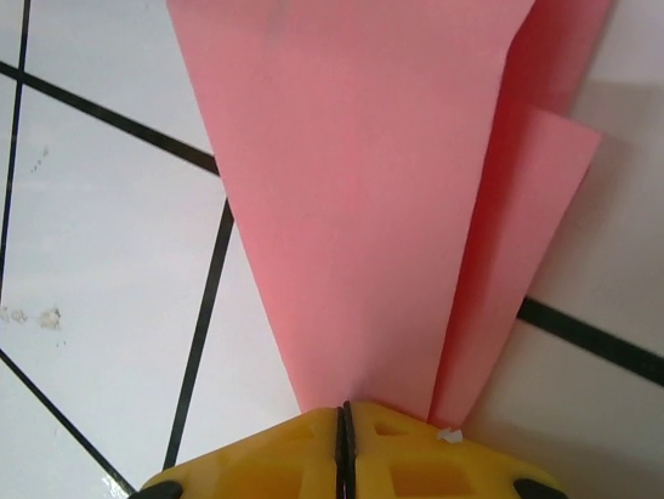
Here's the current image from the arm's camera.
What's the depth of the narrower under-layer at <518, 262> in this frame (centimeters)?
Approximately 7.4 cm.
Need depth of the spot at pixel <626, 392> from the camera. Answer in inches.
Approximately 2.7 in.
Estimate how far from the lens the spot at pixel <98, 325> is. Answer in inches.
Approximately 5.5 in.
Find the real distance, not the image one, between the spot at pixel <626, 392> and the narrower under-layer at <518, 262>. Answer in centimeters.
Approximately 2.4 cm.
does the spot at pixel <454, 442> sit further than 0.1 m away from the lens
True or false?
False.
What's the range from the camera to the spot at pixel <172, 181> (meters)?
Approximately 0.118 m.
